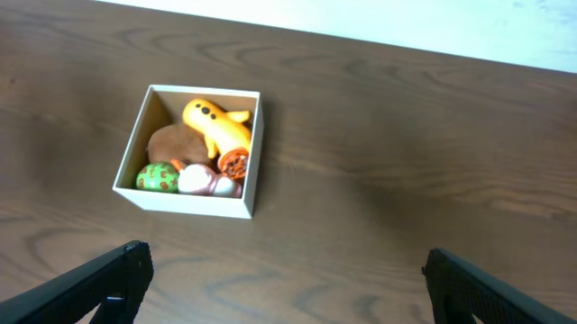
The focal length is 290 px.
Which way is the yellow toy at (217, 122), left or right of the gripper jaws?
Left
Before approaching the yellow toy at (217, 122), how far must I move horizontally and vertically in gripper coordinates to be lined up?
Left 11.5 cm, down 7.2 cm
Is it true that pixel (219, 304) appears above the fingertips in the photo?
No
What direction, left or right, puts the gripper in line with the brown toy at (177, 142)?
Left
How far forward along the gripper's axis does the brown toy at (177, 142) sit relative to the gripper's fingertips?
Roughly 35.4 cm
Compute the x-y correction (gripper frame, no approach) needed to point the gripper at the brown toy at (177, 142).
Left 17.2 cm, down 9.2 cm
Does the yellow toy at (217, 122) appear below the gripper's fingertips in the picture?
No
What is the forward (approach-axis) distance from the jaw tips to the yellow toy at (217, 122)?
Roughly 39.0 cm
